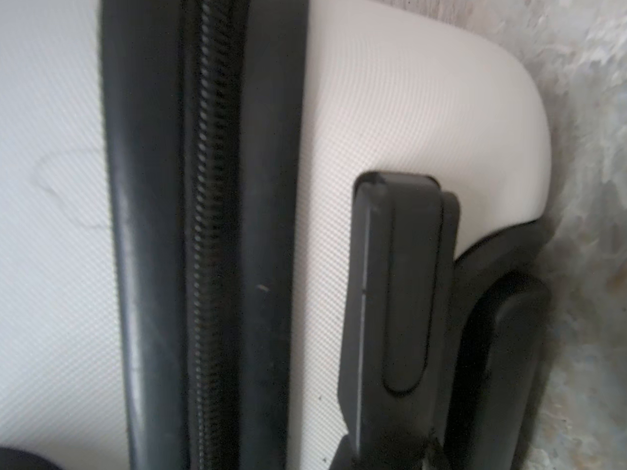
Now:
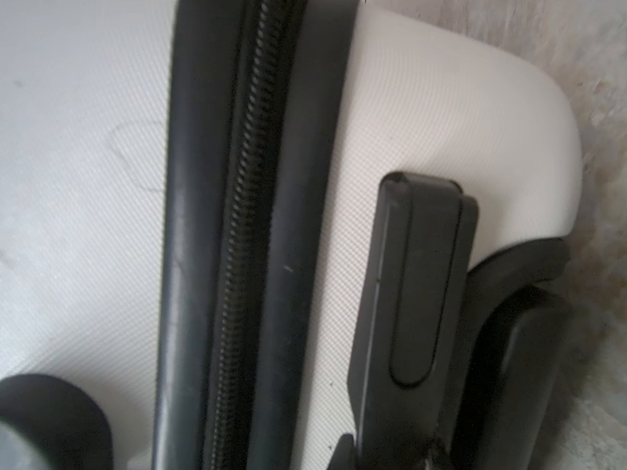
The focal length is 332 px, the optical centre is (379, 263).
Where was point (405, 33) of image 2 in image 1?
moved
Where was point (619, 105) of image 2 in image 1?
hidden
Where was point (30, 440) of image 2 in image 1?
moved
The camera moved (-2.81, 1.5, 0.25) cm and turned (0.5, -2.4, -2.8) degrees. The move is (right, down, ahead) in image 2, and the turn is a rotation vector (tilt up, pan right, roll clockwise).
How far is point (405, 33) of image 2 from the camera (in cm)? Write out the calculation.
In image 1: it moved, so can't triangulate
Depth ≈ 8.6 cm
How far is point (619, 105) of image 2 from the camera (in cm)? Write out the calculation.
In image 1: hidden, so can't triangulate
Depth ≈ 12.9 cm
